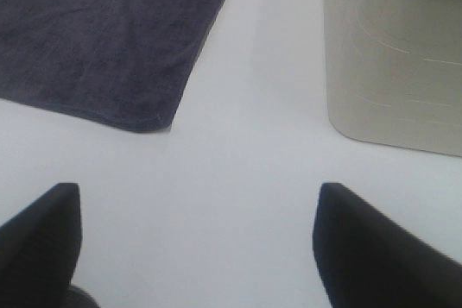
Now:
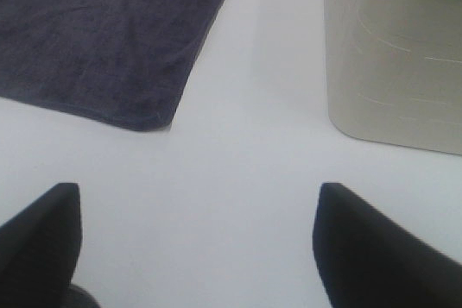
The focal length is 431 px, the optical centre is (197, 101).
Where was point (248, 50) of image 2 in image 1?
[247, 52]
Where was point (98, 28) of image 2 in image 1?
[98, 30]
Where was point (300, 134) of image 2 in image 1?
[299, 135]
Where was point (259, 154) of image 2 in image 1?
[259, 155]
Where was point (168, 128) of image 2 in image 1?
[168, 129]
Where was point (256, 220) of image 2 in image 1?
[256, 221]
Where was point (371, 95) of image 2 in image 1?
[370, 96]
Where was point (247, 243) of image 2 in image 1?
[247, 244]
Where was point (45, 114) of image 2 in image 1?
[45, 115]
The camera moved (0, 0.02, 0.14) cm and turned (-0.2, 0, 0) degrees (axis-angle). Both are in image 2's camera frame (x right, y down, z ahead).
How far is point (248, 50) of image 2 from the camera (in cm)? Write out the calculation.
Match in image 1: (247, 52)
Lens distortion: small
Corrected for the turn = (247, 52) rotated by (0.2, 0, 0) degrees = (247, 50)
Disparity in x = 247 - 248 = -1 px, too small to triangulate
Depth ≈ 52.4 cm
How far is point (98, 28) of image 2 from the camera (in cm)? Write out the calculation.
Match in image 1: (98, 30)
Lens distortion: small
Corrected for the turn = (98, 30) rotated by (0.2, 0, 0) degrees = (98, 28)
Disparity in x = 98 - 98 = 0 px, too small to triangulate
Depth ≈ 53.8 cm
